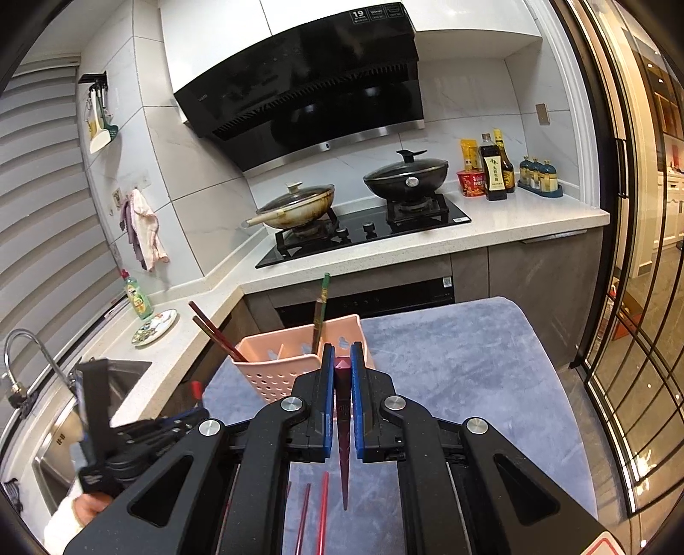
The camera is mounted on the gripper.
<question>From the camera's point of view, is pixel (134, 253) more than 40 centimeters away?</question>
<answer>yes</answer>
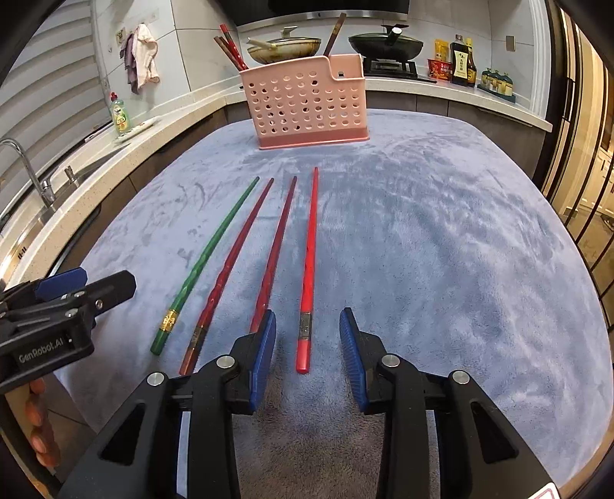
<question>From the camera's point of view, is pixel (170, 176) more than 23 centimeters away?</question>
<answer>yes</answer>
